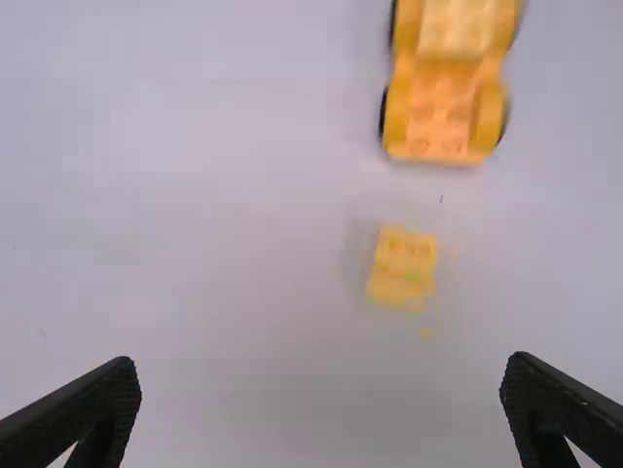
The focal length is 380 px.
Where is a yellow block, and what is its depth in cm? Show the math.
Location: (401, 268)
Edge pixels: (396, 306), (412, 232)
Apparent size = sqrt((412 - 396)^2 + (306 - 232)^2) = 76 px
Actual size: about 4.4 cm
Distance = focal length * actual size / apparent size = 380 * 4.4 / 76 = 22.0 cm
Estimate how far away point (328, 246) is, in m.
0.222
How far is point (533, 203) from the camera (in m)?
0.200
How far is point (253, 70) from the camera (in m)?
0.215
